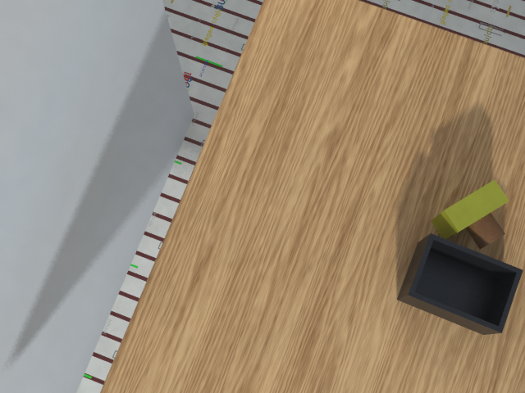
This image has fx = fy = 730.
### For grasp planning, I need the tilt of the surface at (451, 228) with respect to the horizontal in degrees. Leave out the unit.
89

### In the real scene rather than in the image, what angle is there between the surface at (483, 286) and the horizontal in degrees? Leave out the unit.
0

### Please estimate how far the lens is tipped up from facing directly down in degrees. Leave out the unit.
12

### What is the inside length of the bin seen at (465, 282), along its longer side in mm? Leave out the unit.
92

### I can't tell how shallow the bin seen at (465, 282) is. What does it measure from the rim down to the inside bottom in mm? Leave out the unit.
60

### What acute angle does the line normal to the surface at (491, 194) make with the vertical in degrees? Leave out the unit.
0

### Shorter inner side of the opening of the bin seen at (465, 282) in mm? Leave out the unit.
60

